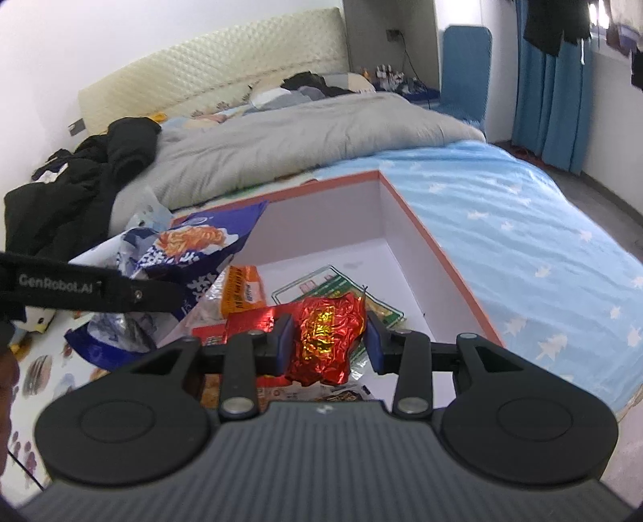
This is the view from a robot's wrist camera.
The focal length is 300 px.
1. Is the spot at pixel (230, 309) nearer the camera than the spot at pixel (571, 190) is? (yes/no)
yes
2. the depth at the crumpled red foil packet located at (328, 341)? A rough figure will do.
124 mm
3. Is the grey quilt located at (302, 141) at less than 1000 mm from the camera? (yes/no)
yes
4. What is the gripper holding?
A shiny red foil packet
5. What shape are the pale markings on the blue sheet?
Stars
6. Please determine how far apart the grey quilt located at (302, 141) and the crumpled red foil packet located at (328, 341) are. A rough figure will do.
634 mm
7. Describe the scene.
A gripper is in a bedroom, in front of an open box with a white inside that holds several packets. Behind it is an unmade bed with a grey quilt, a light blue star-patterned sheet and a cream padded headboard. Dark clothing lies on the left side of the bed, and a blue curtain hangs at the back right.
